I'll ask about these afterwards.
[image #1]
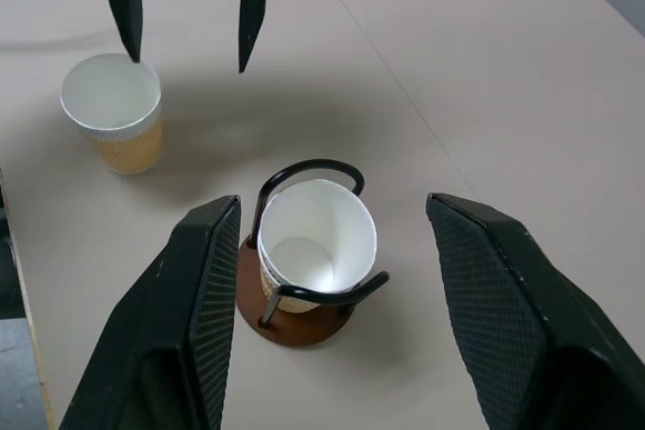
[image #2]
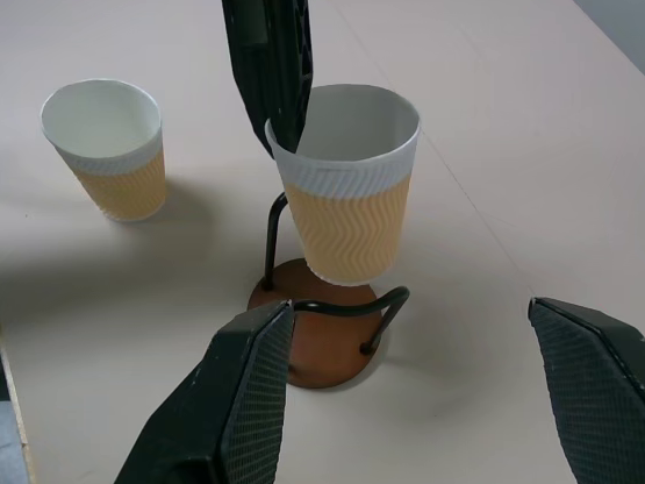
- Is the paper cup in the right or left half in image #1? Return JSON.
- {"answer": "left"}
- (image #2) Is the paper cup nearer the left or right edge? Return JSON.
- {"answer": "left"}
